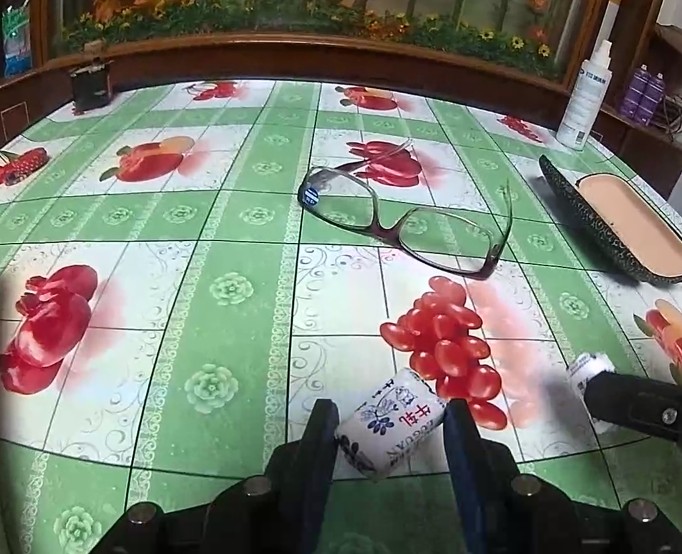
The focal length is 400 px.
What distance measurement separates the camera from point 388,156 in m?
0.341

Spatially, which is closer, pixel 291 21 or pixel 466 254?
pixel 466 254

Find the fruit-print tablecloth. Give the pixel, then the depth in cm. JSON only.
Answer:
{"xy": [215, 273], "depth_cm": 20.6}

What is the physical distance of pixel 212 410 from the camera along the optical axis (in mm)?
147

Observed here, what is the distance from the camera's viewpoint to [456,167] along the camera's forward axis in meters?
0.346

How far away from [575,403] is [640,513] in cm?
12.4

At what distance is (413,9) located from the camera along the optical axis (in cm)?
101.3

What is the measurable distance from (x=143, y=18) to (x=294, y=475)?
1334 millimetres

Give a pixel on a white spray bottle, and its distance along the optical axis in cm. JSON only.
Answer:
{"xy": [583, 100], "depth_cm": 43.2}

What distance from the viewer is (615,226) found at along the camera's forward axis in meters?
0.289

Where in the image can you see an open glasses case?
(625,222)

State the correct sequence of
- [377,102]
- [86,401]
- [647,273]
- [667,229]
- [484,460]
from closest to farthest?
1. [484,460]
2. [86,401]
3. [647,273]
4. [667,229]
5. [377,102]

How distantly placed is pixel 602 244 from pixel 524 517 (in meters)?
0.239

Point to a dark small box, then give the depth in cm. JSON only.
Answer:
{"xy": [90, 84], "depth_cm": 39.6}

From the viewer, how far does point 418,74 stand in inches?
42.15

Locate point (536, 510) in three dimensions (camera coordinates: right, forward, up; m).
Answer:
(0.038, 0.062, -0.047)

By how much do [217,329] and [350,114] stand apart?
32.4 centimetres

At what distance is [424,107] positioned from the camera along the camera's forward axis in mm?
474

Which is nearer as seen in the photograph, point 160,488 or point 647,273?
point 160,488

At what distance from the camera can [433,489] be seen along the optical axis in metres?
0.129

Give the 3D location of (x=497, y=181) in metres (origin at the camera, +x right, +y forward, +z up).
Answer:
(0.141, 0.336, 0.091)
